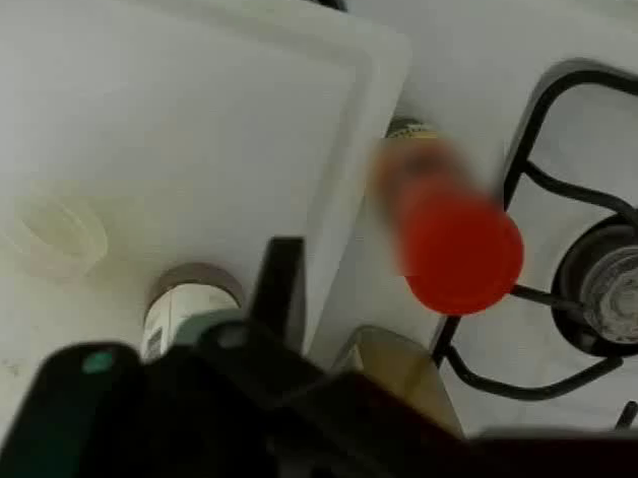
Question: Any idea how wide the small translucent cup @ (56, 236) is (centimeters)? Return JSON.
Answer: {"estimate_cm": 3.9}

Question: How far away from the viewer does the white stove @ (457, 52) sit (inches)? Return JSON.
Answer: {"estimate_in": 13.5}

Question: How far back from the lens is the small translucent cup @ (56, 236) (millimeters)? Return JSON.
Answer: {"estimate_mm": 317}

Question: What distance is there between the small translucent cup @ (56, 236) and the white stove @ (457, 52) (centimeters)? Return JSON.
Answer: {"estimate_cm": 19.5}

